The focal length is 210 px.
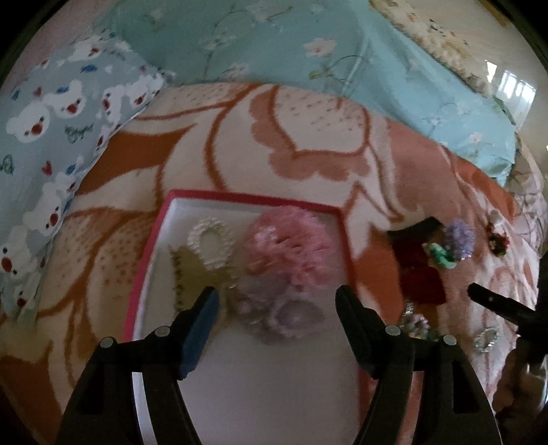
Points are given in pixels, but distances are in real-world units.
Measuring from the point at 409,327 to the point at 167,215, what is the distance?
1.074ft

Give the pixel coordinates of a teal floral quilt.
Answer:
(308, 51)

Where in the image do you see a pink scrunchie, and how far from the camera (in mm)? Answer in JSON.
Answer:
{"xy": [291, 246], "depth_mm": 200}

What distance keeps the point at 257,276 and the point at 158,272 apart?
102 millimetres

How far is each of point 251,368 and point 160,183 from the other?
0.257 metres

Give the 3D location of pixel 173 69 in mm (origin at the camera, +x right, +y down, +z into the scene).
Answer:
(-229, -369, 321)

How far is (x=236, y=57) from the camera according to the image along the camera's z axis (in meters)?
0.314

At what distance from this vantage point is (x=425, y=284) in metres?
0.244

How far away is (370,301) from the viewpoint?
0.743 feet

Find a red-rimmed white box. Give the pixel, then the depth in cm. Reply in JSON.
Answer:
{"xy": [151, 240], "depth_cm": 19.1}

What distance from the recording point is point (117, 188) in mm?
240

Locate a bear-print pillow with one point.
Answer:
[51, 137]

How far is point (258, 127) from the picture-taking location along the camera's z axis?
0.336m

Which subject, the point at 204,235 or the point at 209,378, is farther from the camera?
the point at 204,235

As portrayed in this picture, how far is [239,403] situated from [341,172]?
34.6 centimetres

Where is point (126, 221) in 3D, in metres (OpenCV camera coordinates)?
(-0.188, -0.018, 0.218)

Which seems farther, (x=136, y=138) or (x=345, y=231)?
(x=136, y=138)

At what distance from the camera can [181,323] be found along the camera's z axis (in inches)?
3.08

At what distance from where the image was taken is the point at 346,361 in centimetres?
17.5

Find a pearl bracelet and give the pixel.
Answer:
(211,245)

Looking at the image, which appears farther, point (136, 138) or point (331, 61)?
point (331, 61)

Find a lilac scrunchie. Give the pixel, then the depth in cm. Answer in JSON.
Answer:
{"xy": [284, 308], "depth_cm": 18.4}

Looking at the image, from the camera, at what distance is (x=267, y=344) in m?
0.178
